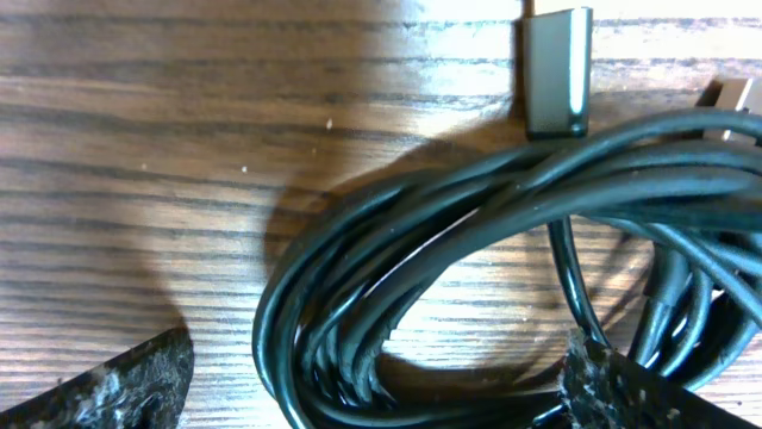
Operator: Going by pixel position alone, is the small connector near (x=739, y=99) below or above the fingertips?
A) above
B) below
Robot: A) above
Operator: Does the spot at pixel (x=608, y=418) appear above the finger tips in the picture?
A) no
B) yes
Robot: A) no
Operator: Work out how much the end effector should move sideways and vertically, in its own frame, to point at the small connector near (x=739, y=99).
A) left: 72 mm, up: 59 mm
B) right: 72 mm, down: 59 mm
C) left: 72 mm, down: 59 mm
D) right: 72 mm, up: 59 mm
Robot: D) right: 72 mm, up: 59 mm
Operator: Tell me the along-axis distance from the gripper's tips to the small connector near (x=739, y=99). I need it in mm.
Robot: 8 mm
